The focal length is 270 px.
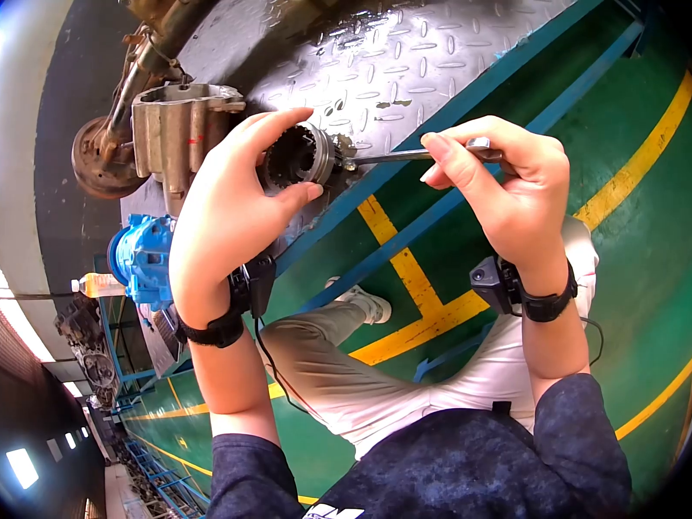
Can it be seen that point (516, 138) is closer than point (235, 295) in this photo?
Yes

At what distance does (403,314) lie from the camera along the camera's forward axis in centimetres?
94.8

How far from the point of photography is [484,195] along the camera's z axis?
125 mm

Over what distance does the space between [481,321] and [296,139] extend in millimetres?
866

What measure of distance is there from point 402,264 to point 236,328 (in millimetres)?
785

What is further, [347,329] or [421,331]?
[421,331]

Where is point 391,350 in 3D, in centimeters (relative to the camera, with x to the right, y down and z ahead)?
(17.8, 35.4, 97.8)

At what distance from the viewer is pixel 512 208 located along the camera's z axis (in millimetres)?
121

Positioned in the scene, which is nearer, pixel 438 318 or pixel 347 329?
pixel 347 329

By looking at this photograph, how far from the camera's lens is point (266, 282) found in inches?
9.48

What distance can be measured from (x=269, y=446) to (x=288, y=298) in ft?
3.220

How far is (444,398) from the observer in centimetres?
43.4

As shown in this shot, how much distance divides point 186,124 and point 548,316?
371 millimetres

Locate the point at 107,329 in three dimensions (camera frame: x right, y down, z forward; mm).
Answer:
(-1828, 582, 1372)

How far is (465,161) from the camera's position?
12.2cm

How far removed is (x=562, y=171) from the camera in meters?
0.098

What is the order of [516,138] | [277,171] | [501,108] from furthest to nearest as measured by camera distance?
[501,108]
[277,171]
[516,138]

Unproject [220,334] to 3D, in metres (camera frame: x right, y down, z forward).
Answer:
(-0.100, 0.062, 0.192)

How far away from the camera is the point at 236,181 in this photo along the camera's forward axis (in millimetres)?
147

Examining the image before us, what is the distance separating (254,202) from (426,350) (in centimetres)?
93.8

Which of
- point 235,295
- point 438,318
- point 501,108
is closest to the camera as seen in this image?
point 235,295

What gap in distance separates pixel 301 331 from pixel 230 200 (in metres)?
0.500

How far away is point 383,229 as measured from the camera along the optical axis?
96.5cm
